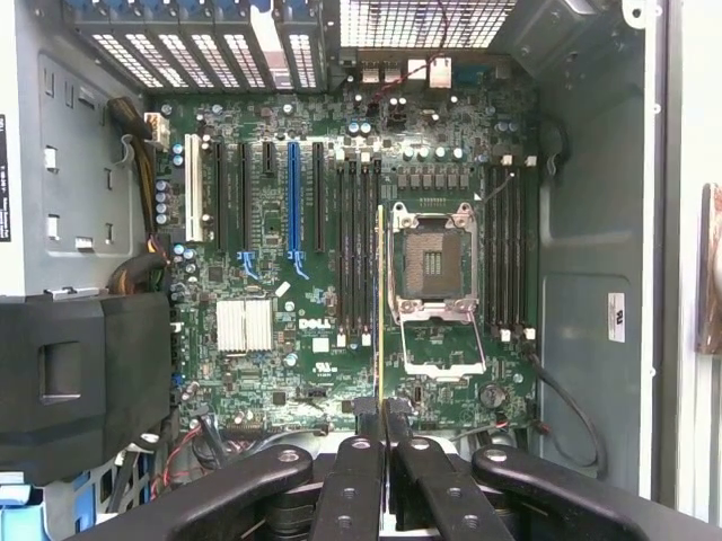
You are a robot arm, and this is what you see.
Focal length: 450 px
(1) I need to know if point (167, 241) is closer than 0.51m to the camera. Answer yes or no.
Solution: yes
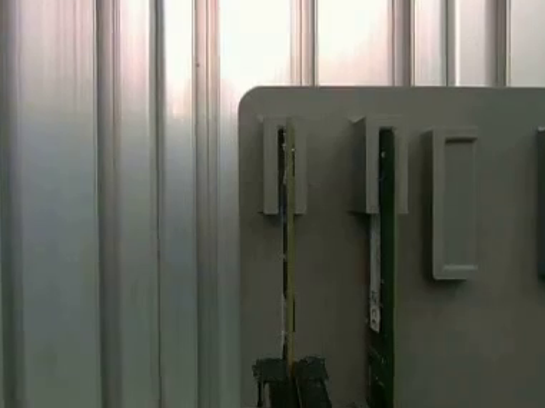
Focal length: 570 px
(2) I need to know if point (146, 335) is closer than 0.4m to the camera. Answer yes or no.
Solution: yes
